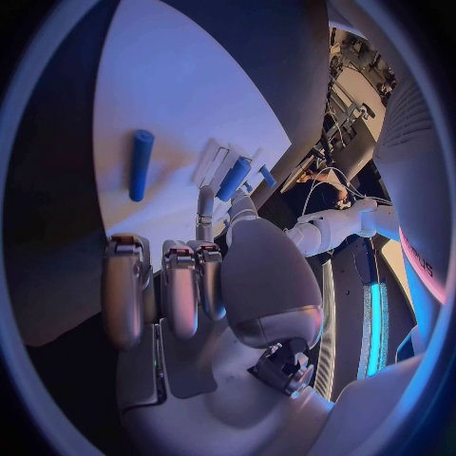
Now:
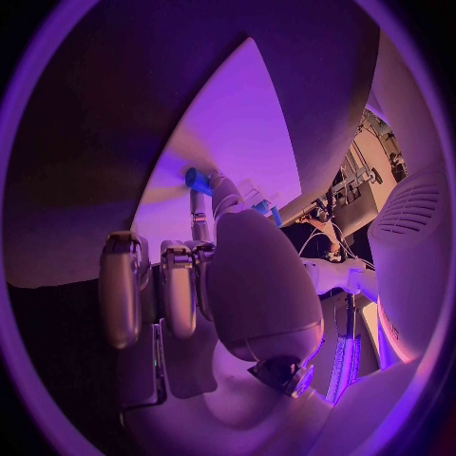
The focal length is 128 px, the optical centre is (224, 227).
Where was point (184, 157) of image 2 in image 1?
[119, 143]
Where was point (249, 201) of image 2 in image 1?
[223, 166]
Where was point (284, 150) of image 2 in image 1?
[243, 88]
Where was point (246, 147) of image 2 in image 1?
[188, 99]
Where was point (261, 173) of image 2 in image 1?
[227, 126]
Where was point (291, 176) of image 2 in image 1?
[268, 122]
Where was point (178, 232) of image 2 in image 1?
[161, 229]
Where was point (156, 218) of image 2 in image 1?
[127, 222]
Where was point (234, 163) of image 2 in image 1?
[183, 125]
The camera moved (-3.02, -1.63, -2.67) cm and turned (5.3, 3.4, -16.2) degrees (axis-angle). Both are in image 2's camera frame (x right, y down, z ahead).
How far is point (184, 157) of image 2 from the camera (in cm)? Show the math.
In image 1: (119, 143)
Lens distortion: too large to triangulate
Depth by eye ≈ 9.1 cm
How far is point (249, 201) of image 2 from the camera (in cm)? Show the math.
In image 1: (223, 166)
Lens distortion: too large to triangulate
Depth by eye ≈ 18.3 cm
